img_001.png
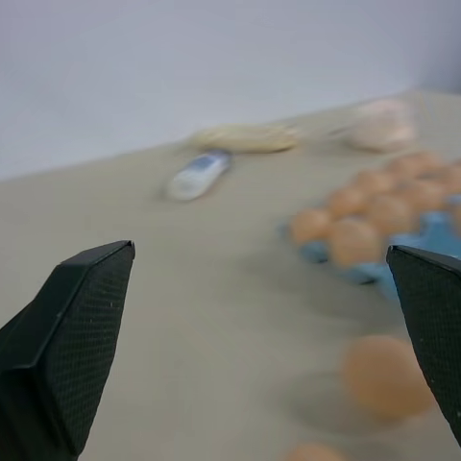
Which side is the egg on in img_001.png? Right.
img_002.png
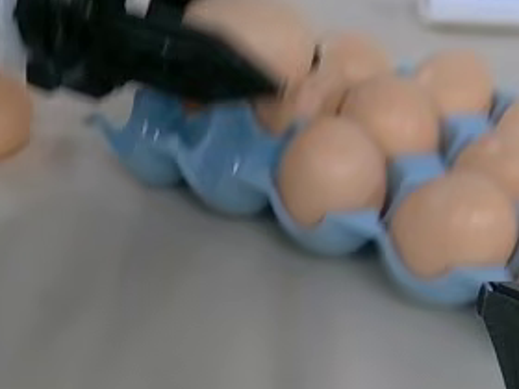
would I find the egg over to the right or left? Right.
